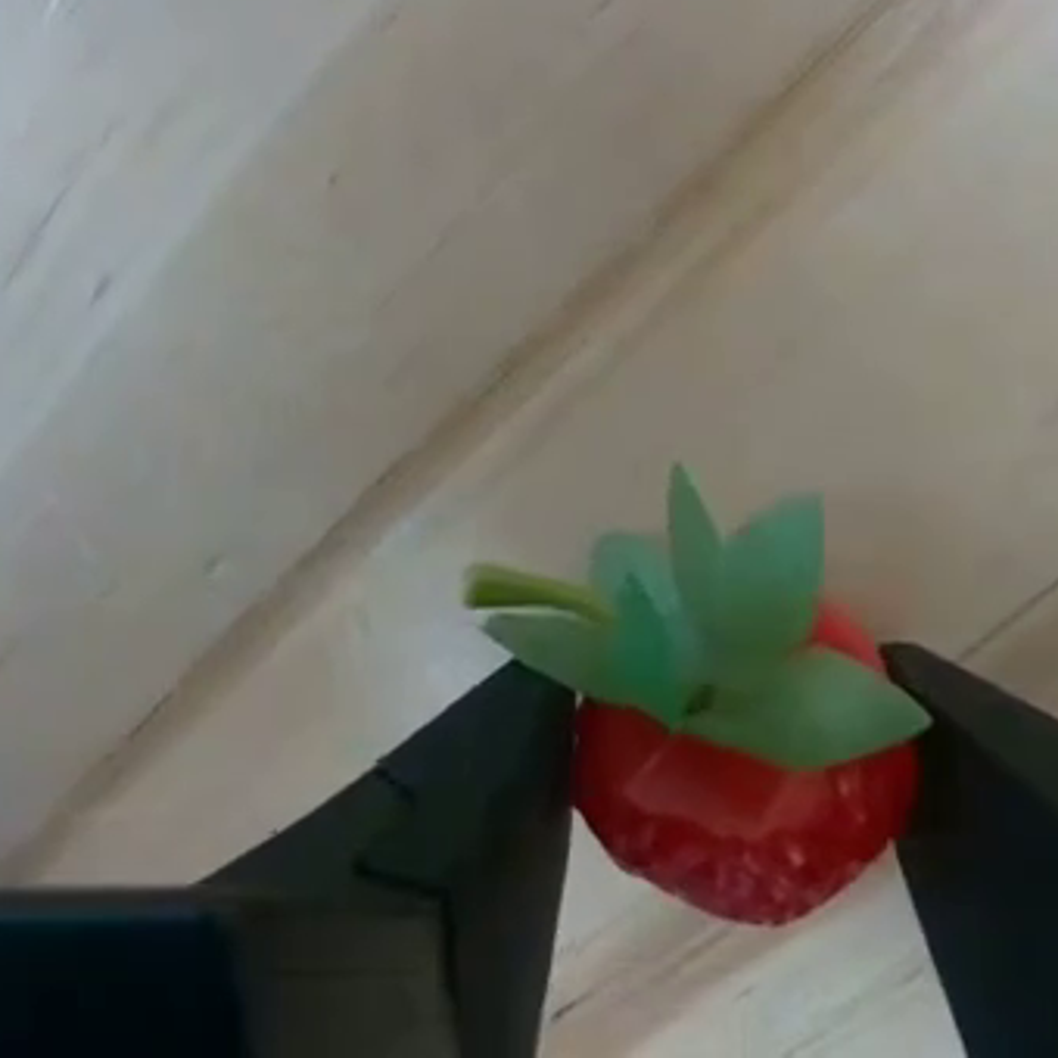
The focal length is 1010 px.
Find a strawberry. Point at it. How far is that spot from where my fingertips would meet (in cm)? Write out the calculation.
Where the fingertips would meet: at (727, 682), depth: about 11.0 cm
Strawberry: at (735, 779), depth: about 8.4 cm
Ahead = object depth - fingertip depth = 8.4 - 11.0 = -2.6 cm
Right of the fingertips: about -0.2 cm
Down from the fingertips: about 0.4 cm
Straight-line distance = sqrt(ahead^2 + right^2 + down^2) = sqrt((-2.6)^2 + (-0.2)^2 + 0.4^2) = 2.6 cm
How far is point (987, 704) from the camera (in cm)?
8.8
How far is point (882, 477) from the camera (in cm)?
10.0
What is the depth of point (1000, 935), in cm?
7.7
